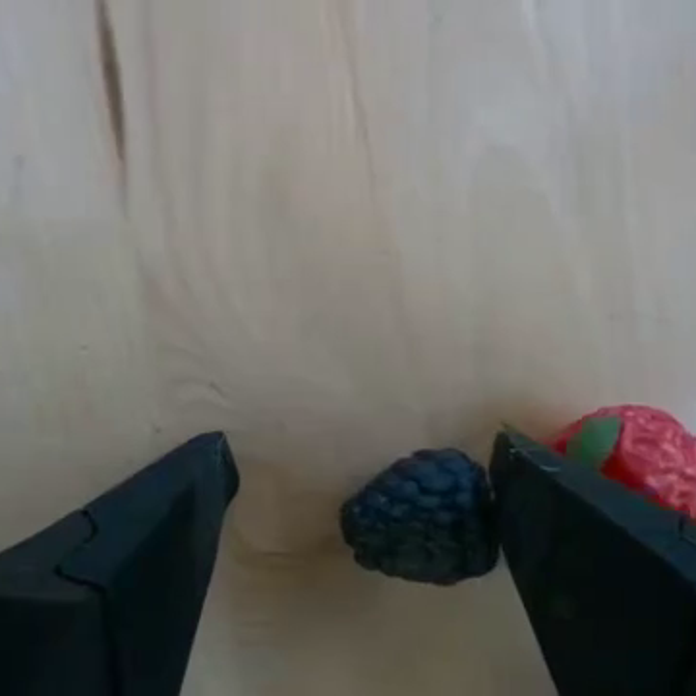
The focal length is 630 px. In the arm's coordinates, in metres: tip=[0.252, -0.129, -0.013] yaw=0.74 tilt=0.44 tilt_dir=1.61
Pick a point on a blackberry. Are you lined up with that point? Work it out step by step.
Blackberry: pixel (422, 517)
Where the gripper would land: (343, 459)
Gap right in the picture: about 0.011 m
Gap up in the picture: about -0.009 m
Picture right, in the arm's axes = (cos(yaw), sin(yaw)) = (cos(0.74), sin(0.74)) = (0.738, 0.674)
Picture up, in the arm's axes = (-sin(yaw), cos(yaw)) = (-0.674, 0.738)
Move = gap right * picture right + gap up * picture up = 0.011 * (0.738, 0.674) + (-0.009) * (-0.674, 0.738) = (0.014, 0.001) m
Target = tip + move = (0.252, -0.129) + (0.014, 0.001) = (0.266, -0.128) m
Distance to move = sqrt(0.014^2 + 0.001^2) = 0.014 m
Lined up (within 0.02 m)? 0.014 < 0.02, so yes
